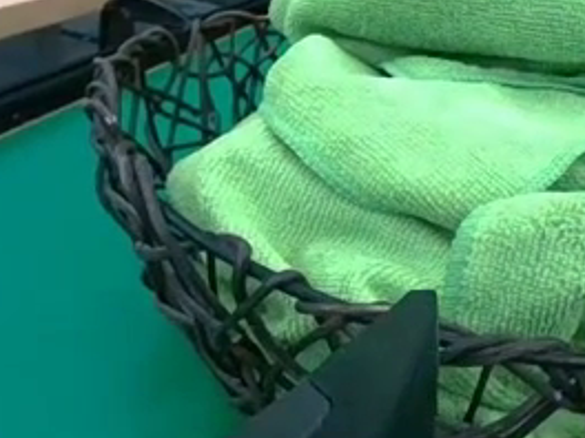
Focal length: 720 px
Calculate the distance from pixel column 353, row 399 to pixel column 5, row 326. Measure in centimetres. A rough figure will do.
Straight line: 30 centimetres.
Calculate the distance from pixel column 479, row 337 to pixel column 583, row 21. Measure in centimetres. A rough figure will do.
Straight line: 12 centimetres.
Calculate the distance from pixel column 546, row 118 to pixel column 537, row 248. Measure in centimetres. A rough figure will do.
Straight line: 6 centimetres.
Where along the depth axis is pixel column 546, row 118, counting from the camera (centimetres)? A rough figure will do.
The depth is 23 centimetres.
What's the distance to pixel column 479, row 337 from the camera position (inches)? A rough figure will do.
7 inches from the camera.
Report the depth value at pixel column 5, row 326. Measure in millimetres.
It's roughly 336 millimetres from the lens.
